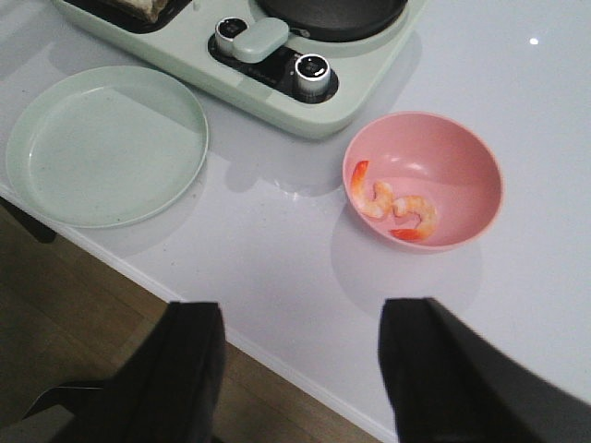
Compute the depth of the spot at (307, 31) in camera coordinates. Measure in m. 0.433
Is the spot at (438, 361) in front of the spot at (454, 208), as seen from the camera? yep
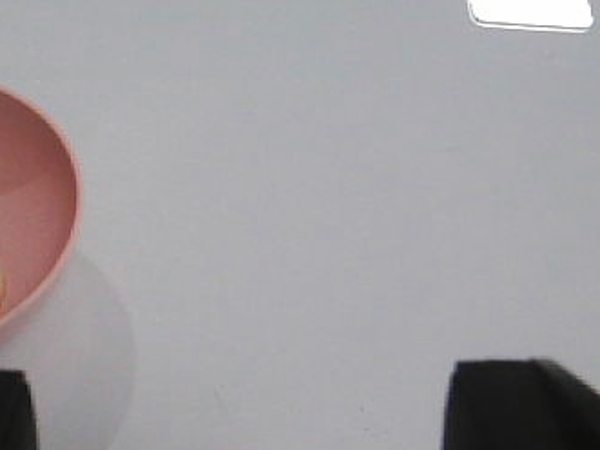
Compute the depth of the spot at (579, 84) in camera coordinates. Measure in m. 0.516
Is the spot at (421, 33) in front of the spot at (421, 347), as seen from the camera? nope
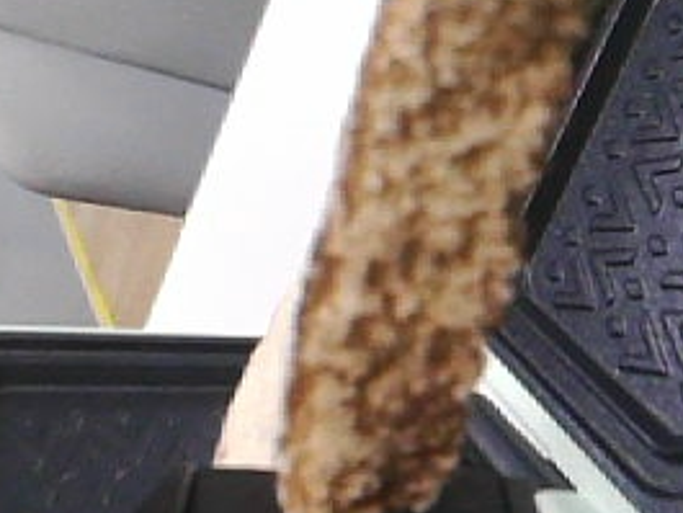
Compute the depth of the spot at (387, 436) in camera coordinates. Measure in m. 0.097
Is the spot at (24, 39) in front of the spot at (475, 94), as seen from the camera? nope
